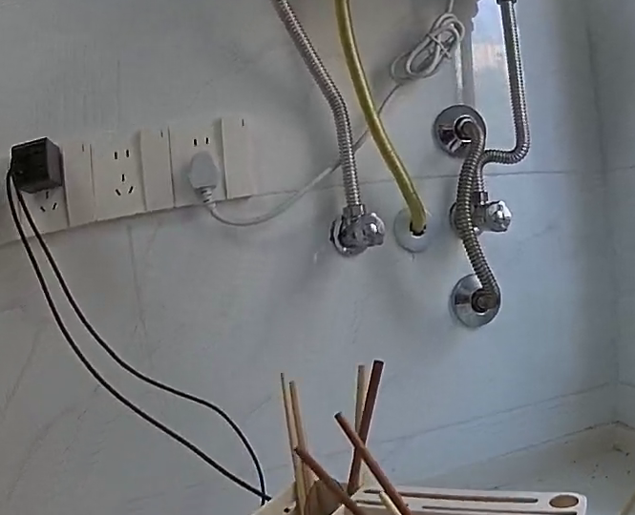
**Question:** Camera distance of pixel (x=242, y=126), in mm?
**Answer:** About 622 mm

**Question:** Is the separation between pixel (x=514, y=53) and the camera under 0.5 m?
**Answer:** No

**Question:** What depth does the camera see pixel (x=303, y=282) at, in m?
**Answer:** About 0.648 m

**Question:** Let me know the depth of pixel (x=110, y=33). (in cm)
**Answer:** About 59.8 cm

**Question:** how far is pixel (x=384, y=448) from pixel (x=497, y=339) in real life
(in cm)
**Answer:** About 19.5 cm

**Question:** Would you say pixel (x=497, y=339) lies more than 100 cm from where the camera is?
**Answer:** No

